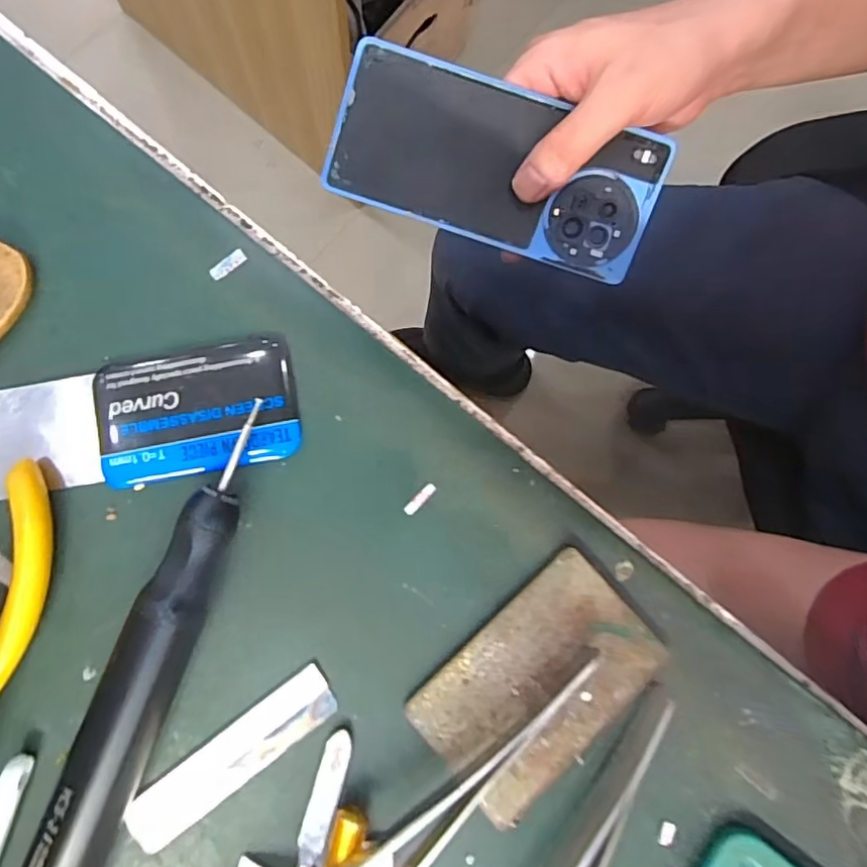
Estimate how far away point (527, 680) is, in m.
0.15
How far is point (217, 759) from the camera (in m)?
0.14
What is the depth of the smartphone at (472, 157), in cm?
28.5
